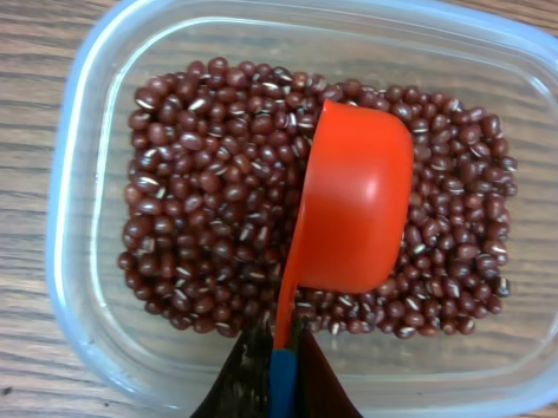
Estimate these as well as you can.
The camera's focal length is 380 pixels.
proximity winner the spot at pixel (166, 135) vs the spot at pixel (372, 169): spot at pixel (372, 169)
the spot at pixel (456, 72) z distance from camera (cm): 18.8
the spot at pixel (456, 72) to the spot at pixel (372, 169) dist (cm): 12.1
